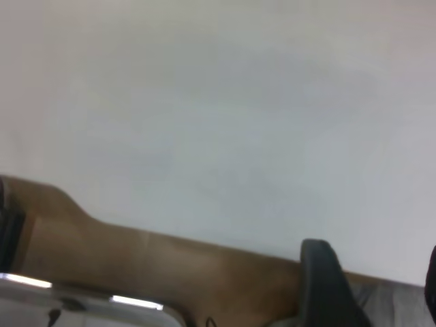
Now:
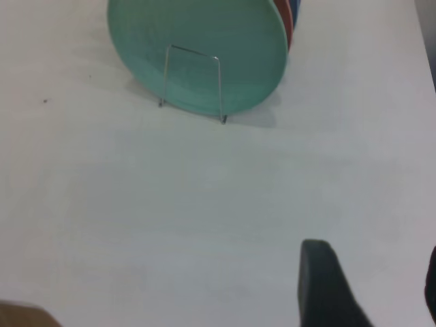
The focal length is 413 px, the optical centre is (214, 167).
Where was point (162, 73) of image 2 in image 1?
out of view
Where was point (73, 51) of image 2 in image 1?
out of view
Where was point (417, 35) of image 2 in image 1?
out of view
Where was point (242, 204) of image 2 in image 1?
[281, 90]
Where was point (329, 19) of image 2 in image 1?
out of view
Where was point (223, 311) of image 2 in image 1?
[250, 206]
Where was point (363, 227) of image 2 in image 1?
[417, 125]
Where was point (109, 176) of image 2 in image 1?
[129, 45]
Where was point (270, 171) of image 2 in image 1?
[319, 50]
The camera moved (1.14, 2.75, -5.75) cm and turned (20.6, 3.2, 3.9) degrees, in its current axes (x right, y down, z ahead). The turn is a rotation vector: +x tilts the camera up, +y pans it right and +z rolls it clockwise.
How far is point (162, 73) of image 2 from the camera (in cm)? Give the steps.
Match in image 1: out of view, so can't triangulate
Depth by eye ≈ 53.2 cm
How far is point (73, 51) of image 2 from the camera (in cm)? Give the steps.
Match in image 1: out of view, so can't triangulate
Depth by eye ≈ 58.5 cm
